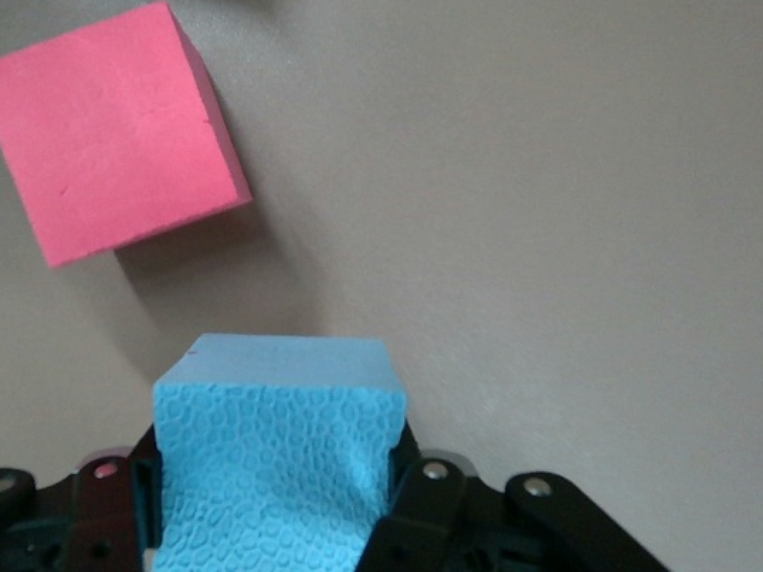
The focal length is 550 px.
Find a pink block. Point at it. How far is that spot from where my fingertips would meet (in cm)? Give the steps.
Where the fingertips would meet: pixel (284, 445), depth ≈ 16.4 cm
Pink block: pixel (105, 117), depth ≈ 15.5 cm
Forward = object depth − fingertip depth = 15.5 − 16.4 = -0.9 cm
Right of the fingertips ≈ -5.0 cm
Down from the fingertips ≈ -9.6 cm
Straight-line distance = √(forward² + right² + down²) = √((-0.9)² + (-5.0)² + (-9.6)²) = 10.9 cm
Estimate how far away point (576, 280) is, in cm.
22.7
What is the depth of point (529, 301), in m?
0.226
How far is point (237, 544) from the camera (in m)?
0.121
